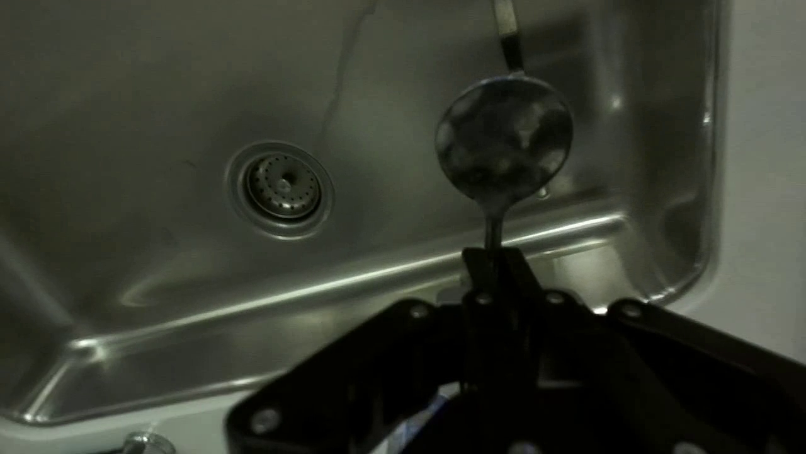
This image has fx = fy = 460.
The metal spoon has a width of 42 millimetres.
In terms of distance to the camera, between the steel sink and the metal spoon the larger belongs to the steel sink.
The thin strip at pixel (x=505, y=26) lies at a distance from the steel sink at pixel (x=391, y=189) of about 185 millimetres.
